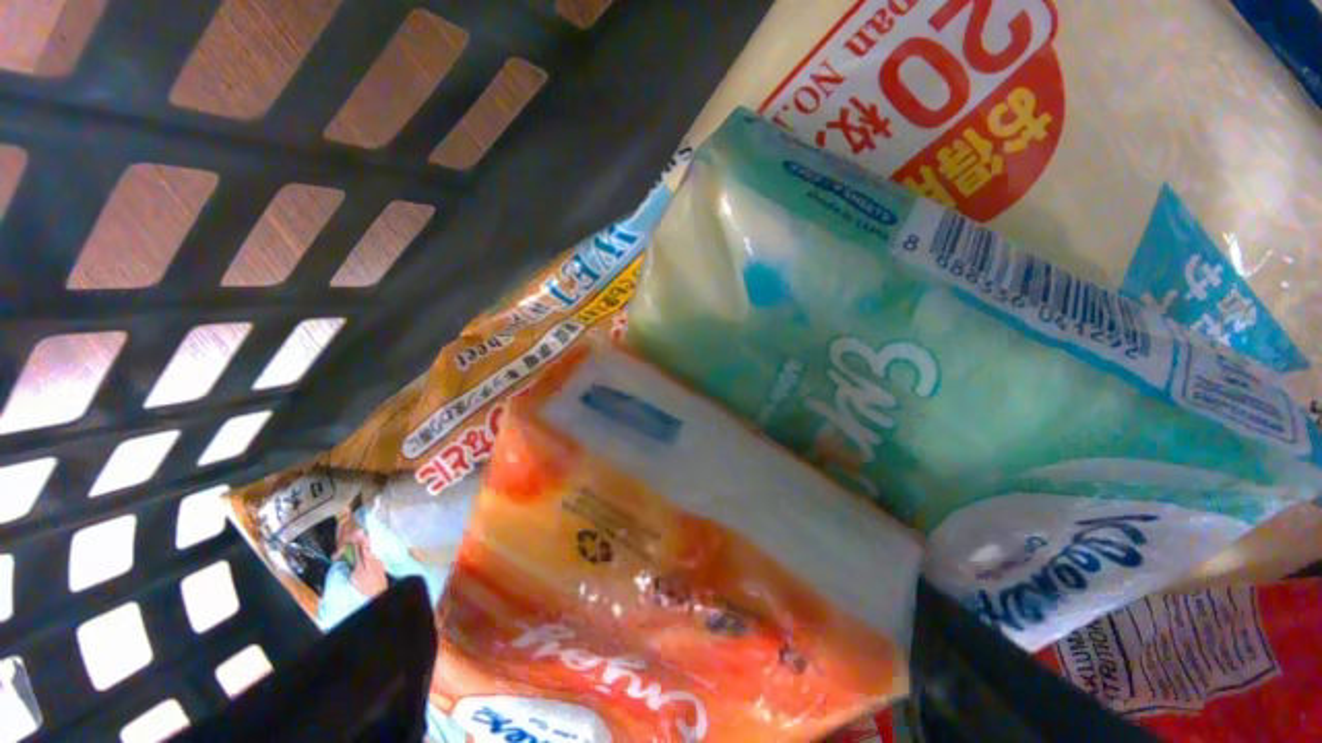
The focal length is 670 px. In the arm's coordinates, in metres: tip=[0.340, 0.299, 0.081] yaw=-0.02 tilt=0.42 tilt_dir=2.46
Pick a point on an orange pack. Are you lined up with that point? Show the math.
Orange pack: pixel (682, 539)
Spot straight below the gripper: (656, 609)
Offset right in the picture ≈ 0.009 m
Offset up in the picture ≈ 0.019 m
Picture right, in the arm's axes = (cos(yaw), sin(yaw)) = (cos(-0.02), sin(-0.02)) = (1.000, -0.020)
Picture up, in the arm's axes = (-sin(yaw), cos(yaw)) = (0.020, 1.000)
Move = offset right * picture right + offset up * picture up = 0.009 * (1.000, -0.020) + 0.019 * (0.020, 1.000) = (0.009, 0.019) m
Target = tip + move = (0.340, 0.299) + (0.009, 0.019) = (0.349, 0.318) m
Distance to move = sqrt(0.009^2 + 0.019^2) = 0.021 m
Lined up (within 0.02 m)? 0.021 >= 0.02, so no
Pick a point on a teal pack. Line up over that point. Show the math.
Teal pack: pixel (932, 393)
Spot straight below the gripper: (656, 609)
Offset right in the picture ≈ 0.034 m
Offset up in the picture ≈ 0.035 m
Picture right, in the arm's axes = (cos(yaw), sin(yaw)) = (cos(-0.02), sin(-0.02)) = (1.000, -0.020)
Picture up, in the arm's axes = (-sin(yaw), cos(yaw)) = (0.020, 1.000)
Move = offset right * picture right + offset up * picture up = 0.034 * (1.000, -0.020) + 0.035 * (0.020, 1.000) = (0.035, 0.034) m
Target = tip + move = (0.340, 0.299) + (0.035, 0.034) = (0.375, 0.333) m
Distance to move = sqrt(0.035^2 + 0.034^2) = 0.049 m
Lined up before moving (within 0.02 m)? 0.049 >= 0.02, so no
